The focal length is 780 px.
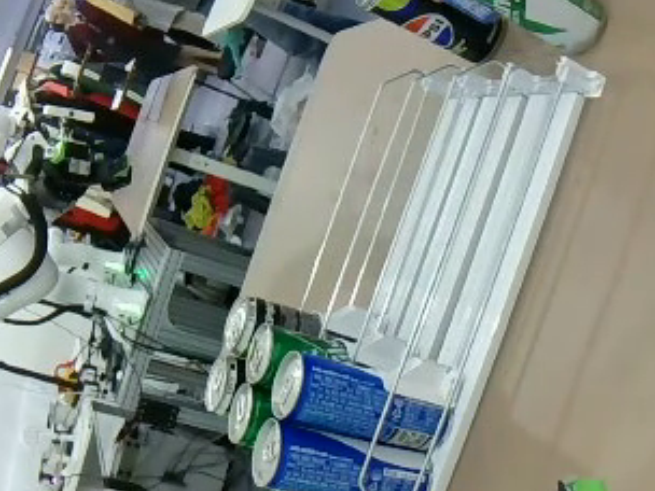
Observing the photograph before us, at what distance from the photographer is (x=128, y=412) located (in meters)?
2.77

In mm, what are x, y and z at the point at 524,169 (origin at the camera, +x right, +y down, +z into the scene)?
(158, -63, 616)

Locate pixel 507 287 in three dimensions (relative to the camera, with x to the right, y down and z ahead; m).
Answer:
(0.136, 0.031, 0.582)

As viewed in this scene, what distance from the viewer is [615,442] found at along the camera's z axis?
0.44 m

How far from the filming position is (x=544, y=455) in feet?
1.63

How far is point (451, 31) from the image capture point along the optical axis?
2.327 ft

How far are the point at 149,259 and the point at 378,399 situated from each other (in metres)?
2.46

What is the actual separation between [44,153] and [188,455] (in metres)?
2.67

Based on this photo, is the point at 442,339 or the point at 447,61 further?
the point at 447,61

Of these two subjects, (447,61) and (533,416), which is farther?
(447,61)

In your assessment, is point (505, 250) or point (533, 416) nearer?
point (533, 416)

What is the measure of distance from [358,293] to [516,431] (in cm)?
32.7

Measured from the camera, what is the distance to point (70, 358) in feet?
10.58

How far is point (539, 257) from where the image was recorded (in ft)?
1.87

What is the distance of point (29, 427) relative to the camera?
2.95 m

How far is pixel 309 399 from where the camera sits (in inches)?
21.45

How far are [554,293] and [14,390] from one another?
2.87 meters

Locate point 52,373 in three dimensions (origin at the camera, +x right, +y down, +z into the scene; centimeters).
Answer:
(-115.1, 51.7, 310.2)

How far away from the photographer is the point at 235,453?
3557 millimetres

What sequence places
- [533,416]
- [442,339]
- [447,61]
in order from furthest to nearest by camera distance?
[447,61] → [442,339] → [533,416]

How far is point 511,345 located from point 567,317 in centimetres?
6.0

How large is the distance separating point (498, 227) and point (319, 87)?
0.63 meters

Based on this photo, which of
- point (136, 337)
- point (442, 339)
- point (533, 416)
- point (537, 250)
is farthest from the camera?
point (136, 337)
